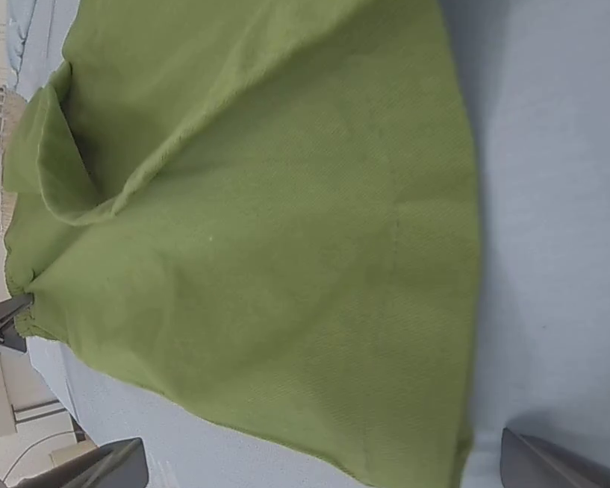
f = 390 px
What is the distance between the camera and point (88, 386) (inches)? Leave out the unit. 14.8
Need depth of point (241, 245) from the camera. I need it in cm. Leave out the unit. 12.9
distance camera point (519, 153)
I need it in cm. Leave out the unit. 7.3
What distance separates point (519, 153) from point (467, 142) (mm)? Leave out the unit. 12
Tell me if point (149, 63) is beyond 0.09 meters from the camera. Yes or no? yes
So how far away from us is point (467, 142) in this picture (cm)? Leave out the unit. 8.1
